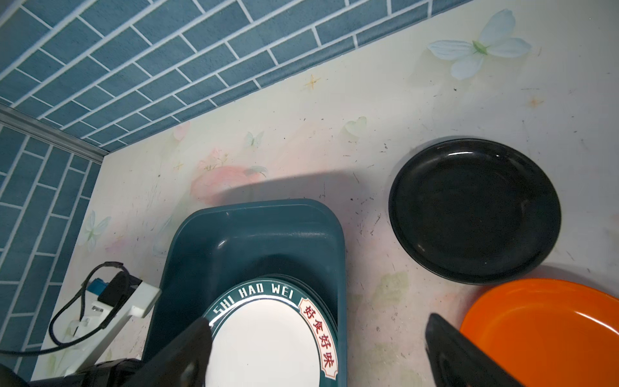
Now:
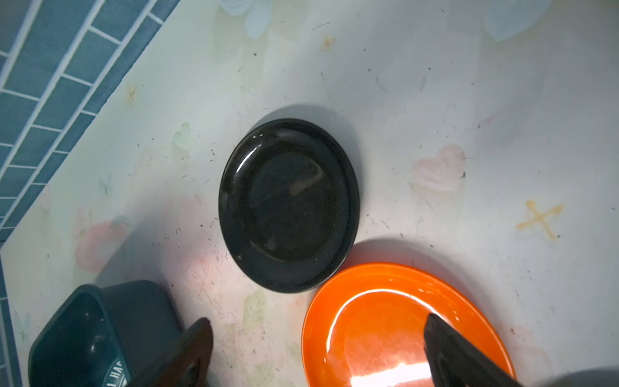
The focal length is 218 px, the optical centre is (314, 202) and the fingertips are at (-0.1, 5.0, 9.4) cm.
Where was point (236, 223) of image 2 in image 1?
[402, 206]
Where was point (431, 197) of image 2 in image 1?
out of view
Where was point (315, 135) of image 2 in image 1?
[521, 163]
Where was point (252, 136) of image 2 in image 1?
[449, 145]
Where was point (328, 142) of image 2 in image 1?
[535, 171]
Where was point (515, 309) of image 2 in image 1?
out of view
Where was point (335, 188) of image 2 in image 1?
[528, 212]
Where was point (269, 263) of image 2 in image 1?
[428, 249]
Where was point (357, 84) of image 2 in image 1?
[561, 139]
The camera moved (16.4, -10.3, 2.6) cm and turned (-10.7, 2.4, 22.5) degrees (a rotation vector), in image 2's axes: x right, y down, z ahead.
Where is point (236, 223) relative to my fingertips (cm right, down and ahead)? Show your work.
Match in image 1: (402, 206)
Lens distortion: small
With the camera's turn undone = (402, 206) rotated by (10.7, -2.4, -22.5) degrees = (381, 133)
Disparity in x = 381 - 236 = 145 px
Pixels from centre = 381 - 314 = 67 px
Depth = (focal length * move right - pixels from centre * move ahead) / disparity = (218 * 16.4 - 67 * 2.6) / 145 = (3575.2 - 174.2) / 145 = 3401 / 145 = 23.5 cm
Right of the camera ≈ -8.5 cm
Down from the camera ≈ 2.1 cm
From the fingertips = (right, down, depth) - fingertips = (-8.5, 2.1, 23.5) - (-0.1, 5.0, 9.4) = (-8.4, -2.9, 14.1) cm
Between the fingers? no
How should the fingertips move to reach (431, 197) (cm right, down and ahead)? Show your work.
Match in image 1: out of view, so can't triangulate
Estimated depth ≈ 17.1 cm
Right of the camera = (x - centre x) * depth / focal length = (431 - 314) * 17.1 / 218 = 9.2 cm
Down from the camera = (y - centre y) * depth / focal length = (197 - 202) * 17.1 / 218 = -0.4 cm
From the fingertips = (right, down, depth) - fingertips = (9.2, -0.4, 17.1) - (-0.1, 5.0, 9.4) = (9.3, -5.4, 7.7) cm
Between the fingers? no
